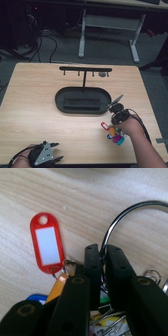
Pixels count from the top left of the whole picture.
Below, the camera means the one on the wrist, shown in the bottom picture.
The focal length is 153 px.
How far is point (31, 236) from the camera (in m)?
0.120
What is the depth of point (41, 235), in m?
0.117
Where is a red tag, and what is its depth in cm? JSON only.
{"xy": [47, 242], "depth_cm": 11.8}
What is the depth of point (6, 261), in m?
0.123
